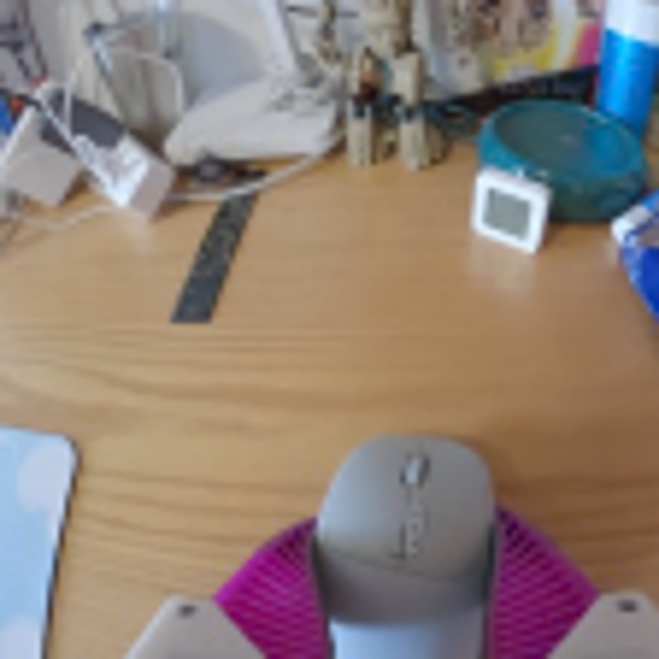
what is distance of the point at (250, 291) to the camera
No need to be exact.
Around 30 centimeters.
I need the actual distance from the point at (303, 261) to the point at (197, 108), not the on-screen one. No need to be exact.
Close to 23 centimeters.
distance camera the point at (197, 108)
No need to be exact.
44 centimeters, roughly.
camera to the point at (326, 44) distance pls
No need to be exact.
I'd say 37 centimeters.
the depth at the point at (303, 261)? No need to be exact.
About 31 centimeters.
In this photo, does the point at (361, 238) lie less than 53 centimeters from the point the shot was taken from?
Yes
